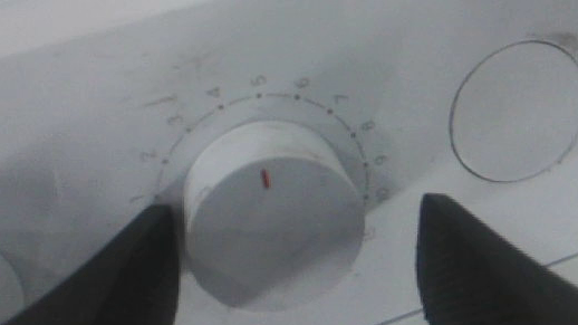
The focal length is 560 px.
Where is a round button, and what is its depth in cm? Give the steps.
Position in the image: (519, 110)
Opposite edges: (518, 42), (518, 180)
Span in the image = 180 - 42 = 138 px
Physical span ≈ 3.4 cm
Depth = focal length · physical span / span in the image = 560 · 3.4 / 138 = 13.8 cm
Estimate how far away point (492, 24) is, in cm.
12.3
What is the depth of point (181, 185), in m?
0.121
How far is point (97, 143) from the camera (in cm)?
11.6
